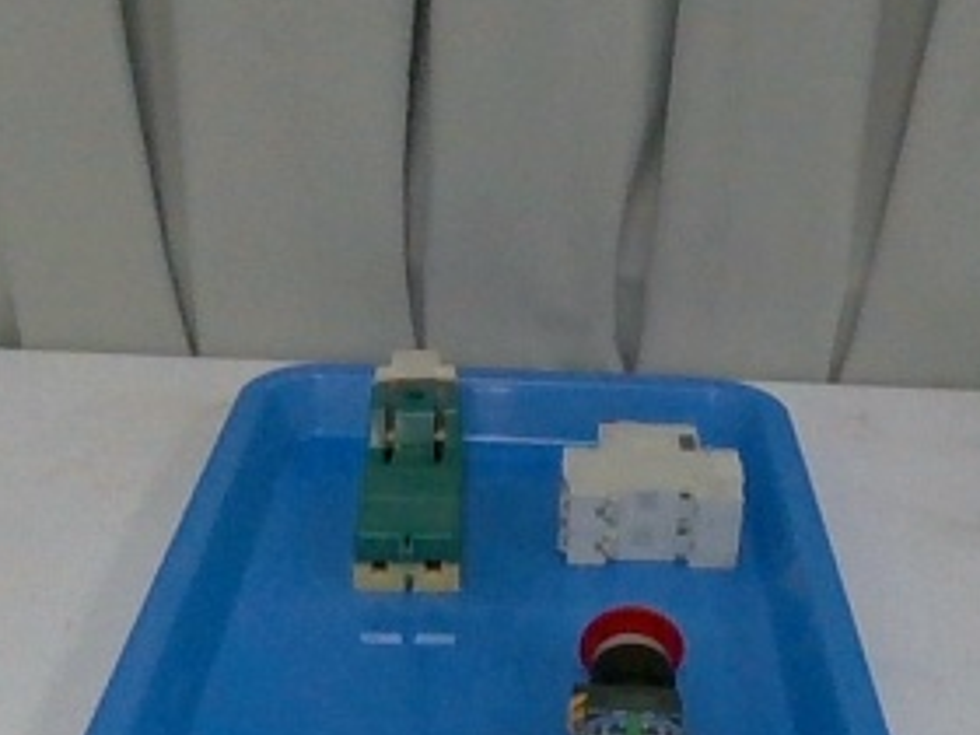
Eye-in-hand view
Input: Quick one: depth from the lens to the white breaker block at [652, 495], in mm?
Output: 589 mm.
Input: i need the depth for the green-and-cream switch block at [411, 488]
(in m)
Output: 0.599 m.
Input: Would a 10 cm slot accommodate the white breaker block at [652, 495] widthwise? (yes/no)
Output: Yes.
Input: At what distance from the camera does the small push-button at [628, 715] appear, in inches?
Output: 18.2 in.
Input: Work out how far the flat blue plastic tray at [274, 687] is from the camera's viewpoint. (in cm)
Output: 53.0 cm.
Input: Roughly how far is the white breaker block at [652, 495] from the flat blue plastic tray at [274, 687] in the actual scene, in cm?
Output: 17.6 cm.
